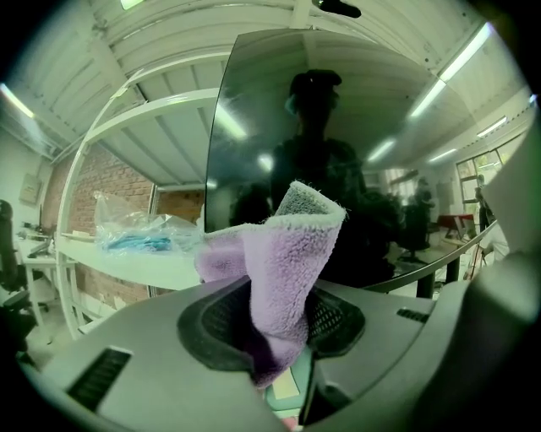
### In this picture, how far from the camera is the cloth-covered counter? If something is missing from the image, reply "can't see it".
can't see it

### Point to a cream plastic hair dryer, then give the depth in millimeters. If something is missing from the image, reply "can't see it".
can't see it

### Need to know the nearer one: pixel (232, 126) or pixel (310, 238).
pixel (310, 238)

